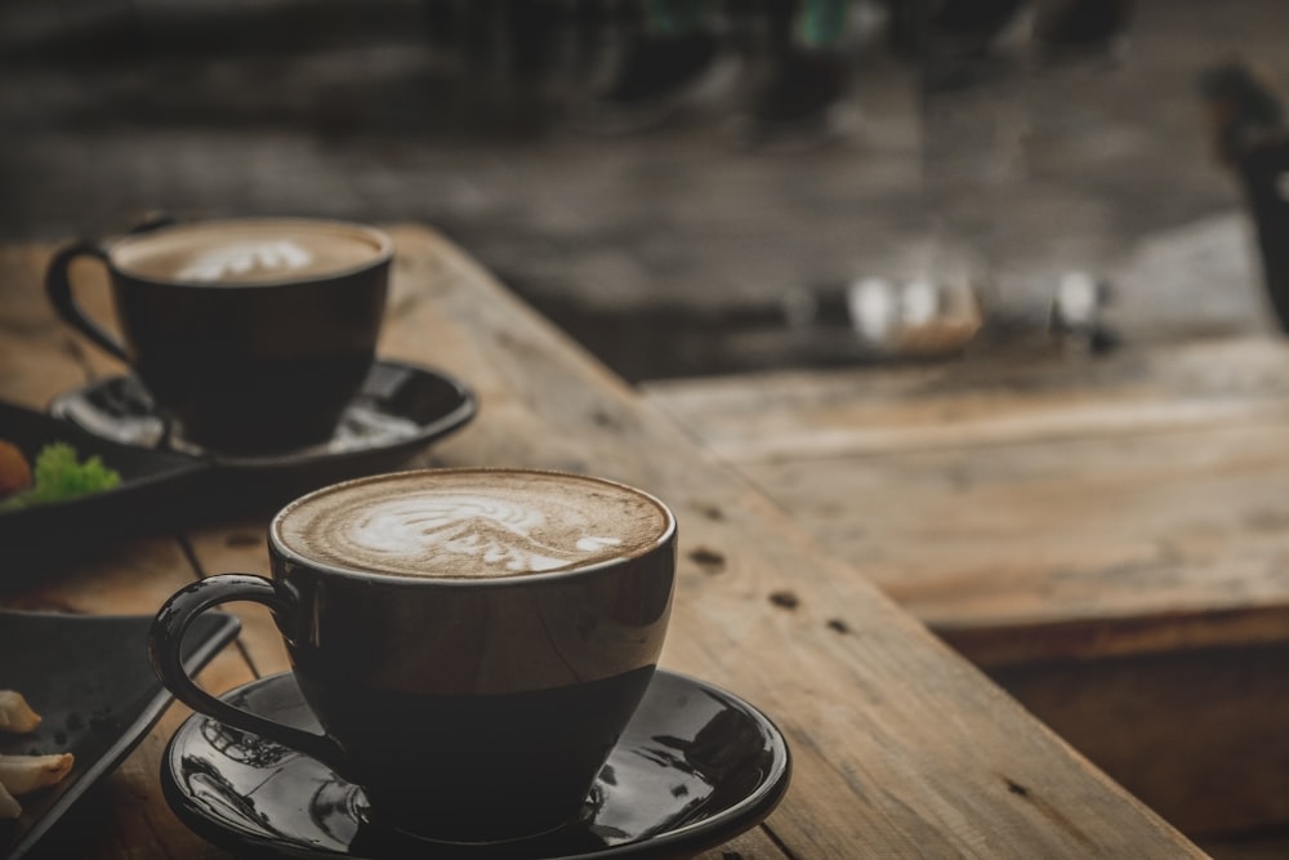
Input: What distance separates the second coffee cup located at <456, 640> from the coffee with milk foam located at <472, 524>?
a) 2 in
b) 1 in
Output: a) 2 in
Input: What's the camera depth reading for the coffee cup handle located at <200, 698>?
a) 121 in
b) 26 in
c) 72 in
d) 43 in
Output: b) 26 in
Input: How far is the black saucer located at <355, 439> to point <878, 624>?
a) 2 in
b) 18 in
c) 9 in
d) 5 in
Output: c) 9 in
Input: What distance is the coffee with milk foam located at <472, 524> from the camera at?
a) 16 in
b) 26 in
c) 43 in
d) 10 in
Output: b) 26 in
